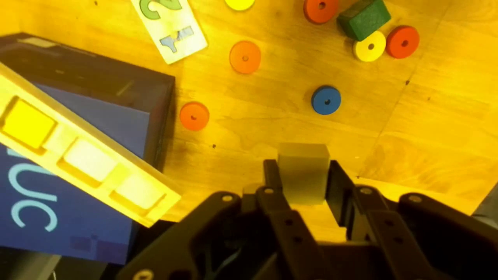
Towing the yellow block at (45, 132) and the blue disc away from the lens together, is the blue disc the trailing one?
1) no 2) yes
1
If the yellow block at (45, 132) slid into the blue disc, which way would the blue disc get knocked from the camera's view, left or right?
1) right 2) left
1
Starting a slow upward pan at the bottom of the picture, which would a viewer see before the other: the green block at (360, 20) or the blue disc?
1) the blue disc 2) the green block
1
To retreat from the yellow block at (45, 132), should a gripper at the image's centre head right or left in the picture?
1) left 2) right
2
For a vector drawn from the yellow square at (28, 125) to the blue disc in image coordinates, does its horizontal component point right or left?
1) right 2) left
1
Is the green block at (360, 20) closer to the right or left edge of the photo?
1) left 2) right
2
